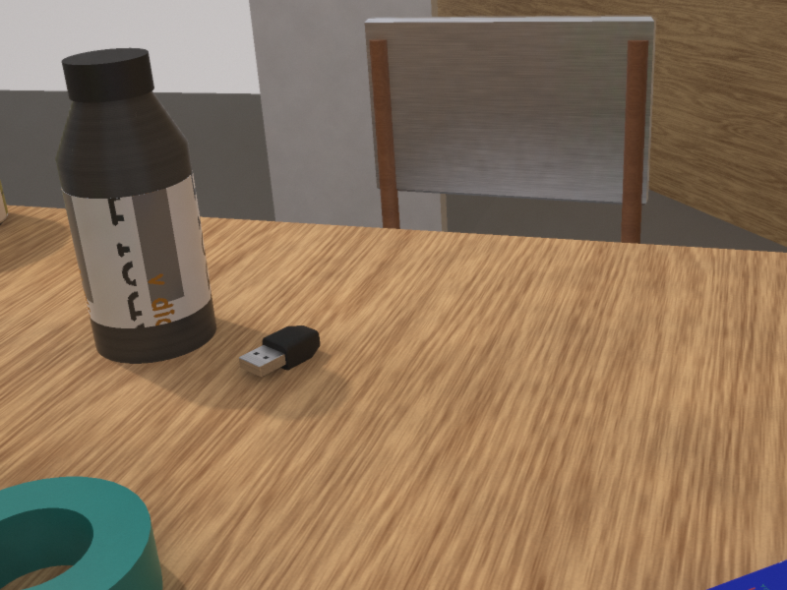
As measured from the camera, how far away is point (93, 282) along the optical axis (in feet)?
1.179

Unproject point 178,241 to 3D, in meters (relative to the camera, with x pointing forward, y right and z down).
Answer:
(0.358, -0.079, -0.020)

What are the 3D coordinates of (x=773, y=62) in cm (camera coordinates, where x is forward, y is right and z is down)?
(261.3, 102.0, -62.4)

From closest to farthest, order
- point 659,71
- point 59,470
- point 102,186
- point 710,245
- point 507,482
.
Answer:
point 507,482
point 59,470
point 102,186
point 710,245
point 659,71

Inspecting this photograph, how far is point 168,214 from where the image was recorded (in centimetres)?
35.2

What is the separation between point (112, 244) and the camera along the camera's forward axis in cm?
34.9

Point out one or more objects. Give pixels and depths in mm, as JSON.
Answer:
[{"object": "bottle", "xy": [133, 211], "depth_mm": 344}]

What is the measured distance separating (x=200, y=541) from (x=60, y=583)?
4.8 cm

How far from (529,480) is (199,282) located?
0.507 feet

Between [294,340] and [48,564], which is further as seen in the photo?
[294,340]

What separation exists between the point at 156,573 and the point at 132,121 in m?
0.164

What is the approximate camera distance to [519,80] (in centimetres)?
139.8

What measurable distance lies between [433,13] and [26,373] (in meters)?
2.190

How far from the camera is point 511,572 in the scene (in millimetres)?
249

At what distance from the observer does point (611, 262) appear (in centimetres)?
42.8

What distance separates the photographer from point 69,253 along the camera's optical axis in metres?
0.481

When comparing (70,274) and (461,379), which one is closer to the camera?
(461,379)

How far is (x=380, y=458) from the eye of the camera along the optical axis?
300 millimetres
